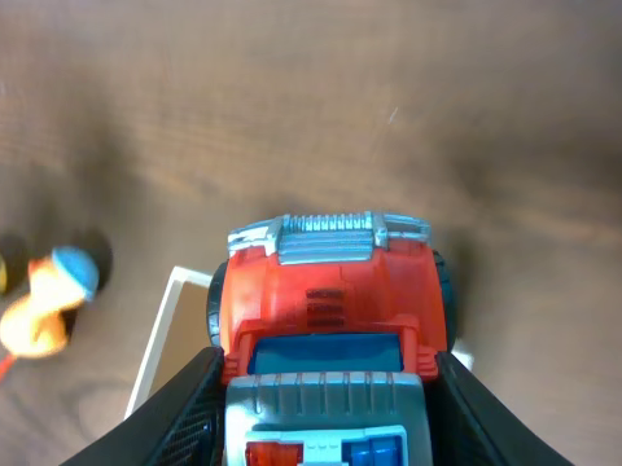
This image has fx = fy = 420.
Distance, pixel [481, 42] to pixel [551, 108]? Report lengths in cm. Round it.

It's about 8 cm.

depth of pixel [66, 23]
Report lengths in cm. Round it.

50 cm, roughly.

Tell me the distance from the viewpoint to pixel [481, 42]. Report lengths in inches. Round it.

13 in or so.

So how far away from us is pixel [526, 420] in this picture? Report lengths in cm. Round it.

Its depth is about 29 cm.

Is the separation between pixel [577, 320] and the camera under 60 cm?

yes

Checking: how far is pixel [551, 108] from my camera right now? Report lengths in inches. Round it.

12 in from the camera.

